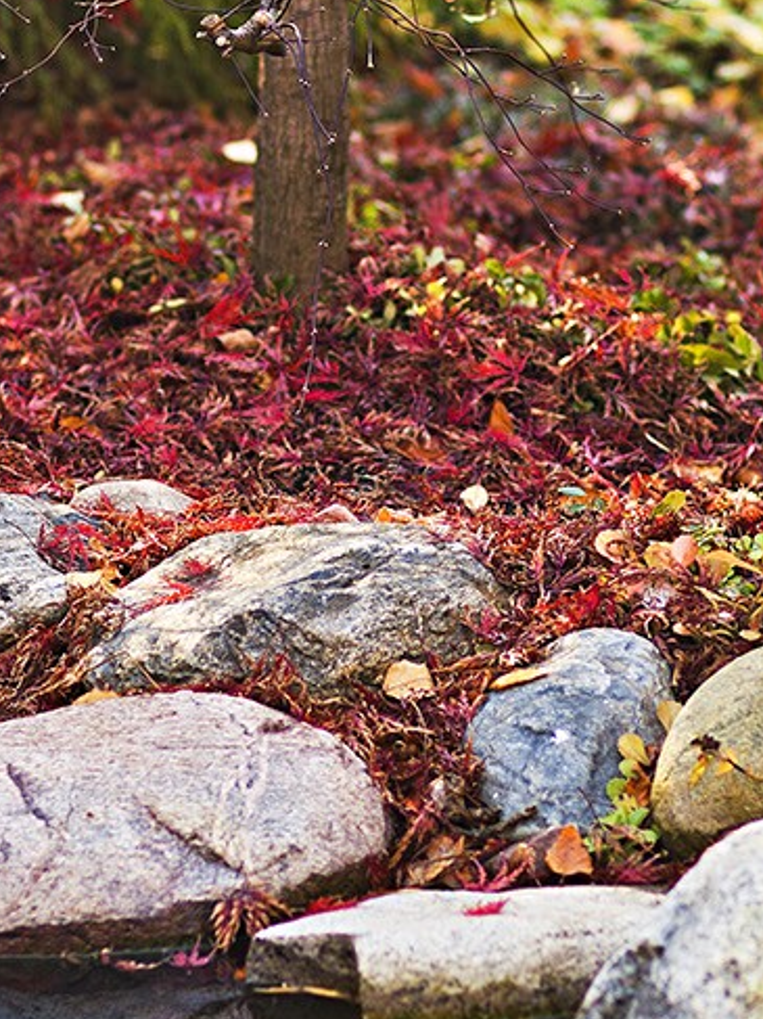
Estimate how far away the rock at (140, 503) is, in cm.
485.5
